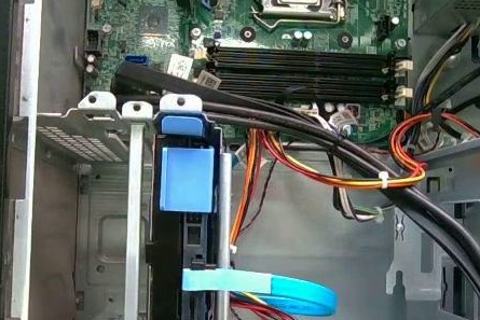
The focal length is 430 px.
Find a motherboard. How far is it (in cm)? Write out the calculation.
Location: (289, 24)
Edge pixels: (87, 38), (408, 43)
Apparent span = sqrt((408 - 87)**2 + (43 - 38)**2) = 321 px
Physical span ~ 24.2 cm
Depth = focal length * physical span / apparent span = 430 * 24.2 / 321 = 32.4 cm
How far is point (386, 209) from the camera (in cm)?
30.2
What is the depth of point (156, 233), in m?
0.177
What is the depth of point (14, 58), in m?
0.158
